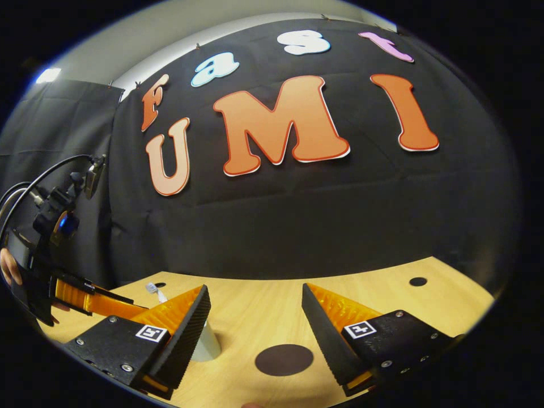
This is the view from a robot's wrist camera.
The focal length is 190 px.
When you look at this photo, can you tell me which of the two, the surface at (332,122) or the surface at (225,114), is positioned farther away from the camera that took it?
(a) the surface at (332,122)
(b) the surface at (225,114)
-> b
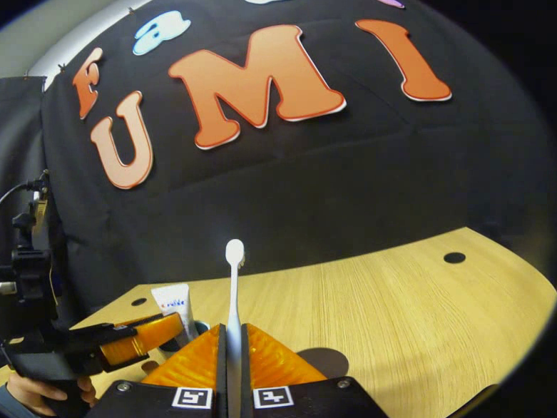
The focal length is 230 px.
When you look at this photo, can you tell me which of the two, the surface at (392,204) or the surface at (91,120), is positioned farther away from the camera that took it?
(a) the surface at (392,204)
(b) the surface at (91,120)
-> b
